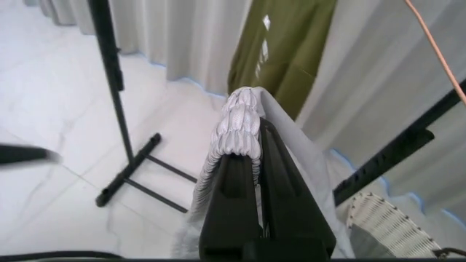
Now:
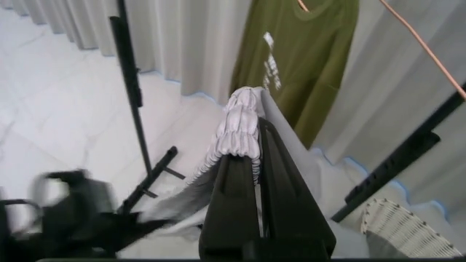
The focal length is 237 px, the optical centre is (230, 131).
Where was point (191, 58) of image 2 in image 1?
[177, 41]
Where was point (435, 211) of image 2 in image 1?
[412, 203]
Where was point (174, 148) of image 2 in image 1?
[158, 135]
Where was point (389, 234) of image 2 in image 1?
[371, 227]
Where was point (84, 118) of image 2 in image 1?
[61, 100]
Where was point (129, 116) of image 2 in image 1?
[108, 99]
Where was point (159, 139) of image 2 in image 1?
[142, 125]
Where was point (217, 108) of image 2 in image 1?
[204, 95]
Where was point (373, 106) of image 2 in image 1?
[362, 99]
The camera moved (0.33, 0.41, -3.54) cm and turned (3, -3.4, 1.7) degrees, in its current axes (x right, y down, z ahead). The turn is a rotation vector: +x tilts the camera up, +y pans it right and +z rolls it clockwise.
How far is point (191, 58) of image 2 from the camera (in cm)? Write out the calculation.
Match in image 1: (177, 41)
Lens distortion: small
Without the rotation = (177, 41) rotated by (-3, 3.4, -1.7) degrees = (190, 57)
Parallax in x = 190 - 191 = -1 px, too small to triangulate
Estimated depth ≈ 135.8 cm
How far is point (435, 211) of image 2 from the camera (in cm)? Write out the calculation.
Match in image 1: (412, 203)
Lens distortion: small
Without the rotation = (412, 203) rotated by (-3, 3.4, -1.7) degrees = (441, 215)
Parallax in x = 441 - 435 = 6 px, too small to triangulate
Estimated depth ≈ 119.2 cm
